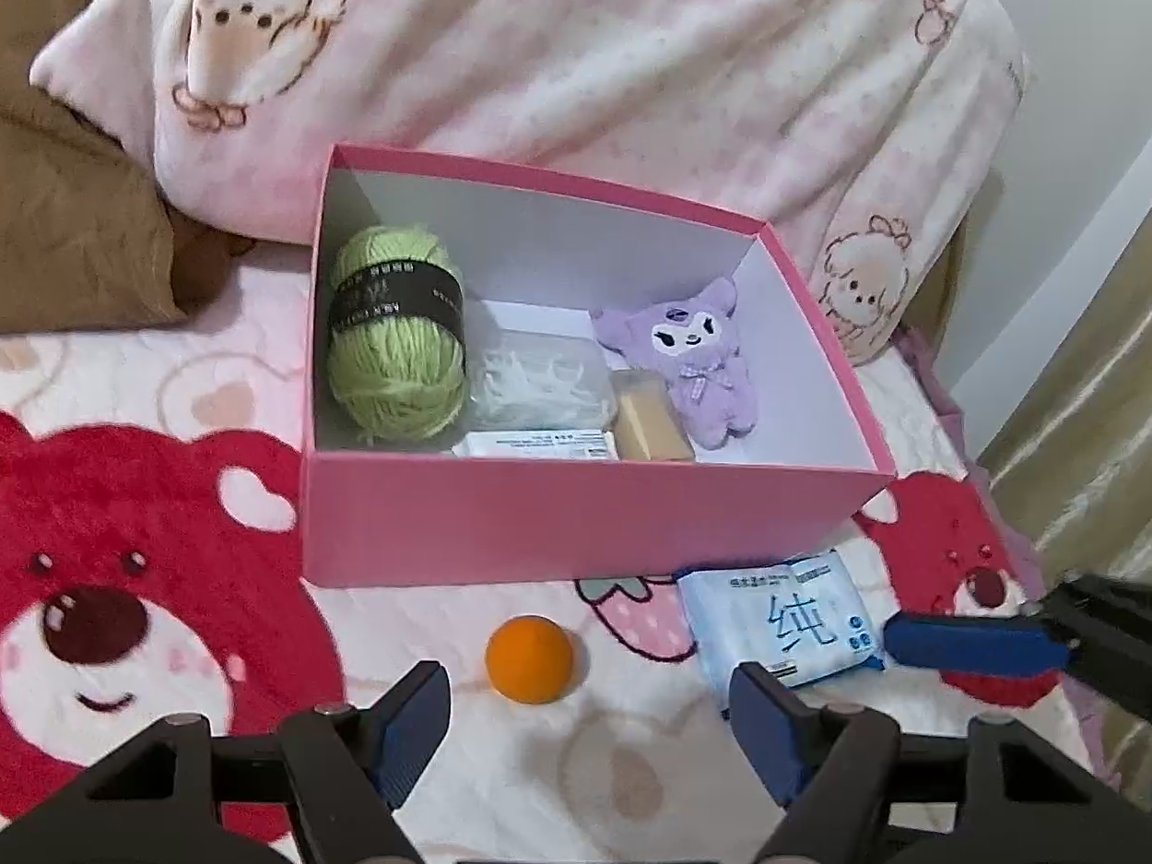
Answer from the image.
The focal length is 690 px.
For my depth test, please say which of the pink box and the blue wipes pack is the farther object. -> blue wipes pack
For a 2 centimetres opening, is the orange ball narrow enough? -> No
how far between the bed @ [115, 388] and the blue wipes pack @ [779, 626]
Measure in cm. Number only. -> 39
